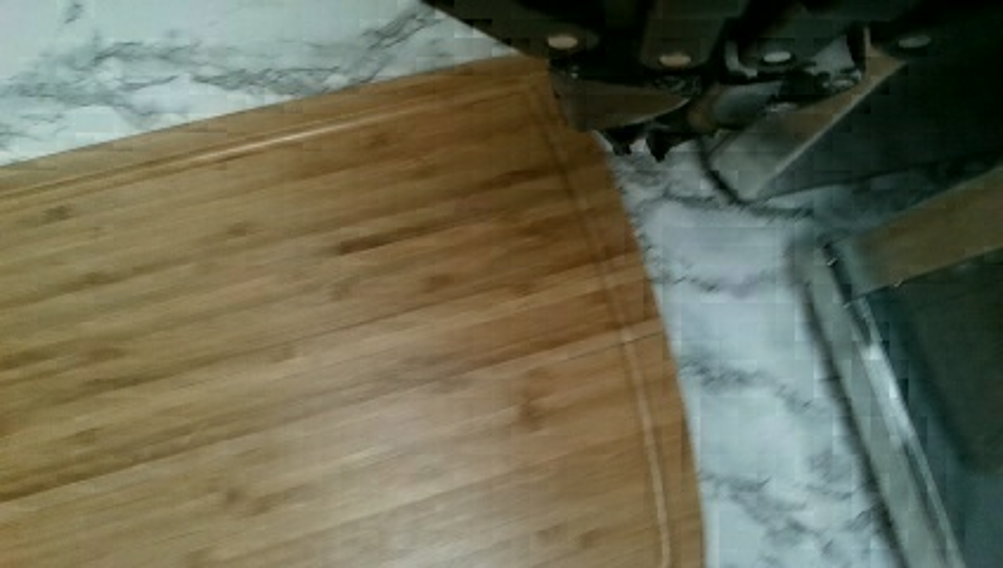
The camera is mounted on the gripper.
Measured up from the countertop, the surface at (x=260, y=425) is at 1.8 centimeters.
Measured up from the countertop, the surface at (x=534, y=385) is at 1.8 centimeters.
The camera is 38.1 centimeters above the countertop.
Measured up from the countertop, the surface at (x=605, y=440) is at 1.8 centimeters.
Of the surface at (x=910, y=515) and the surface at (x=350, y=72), the surface at (x=350, y=72) is lower.
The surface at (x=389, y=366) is 1.8 centimeters above the countertop.
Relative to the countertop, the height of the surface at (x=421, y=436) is 1.8 centimeters.
